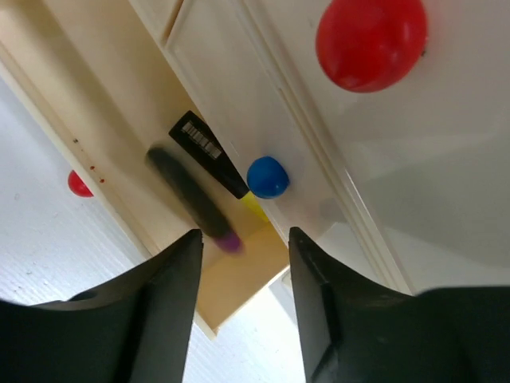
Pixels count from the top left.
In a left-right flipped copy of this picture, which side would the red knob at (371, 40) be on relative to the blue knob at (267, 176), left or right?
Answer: left
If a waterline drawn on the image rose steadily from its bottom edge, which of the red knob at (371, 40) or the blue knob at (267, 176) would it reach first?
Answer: the blue knob
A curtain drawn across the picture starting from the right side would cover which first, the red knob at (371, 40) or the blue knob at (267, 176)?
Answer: the red knob
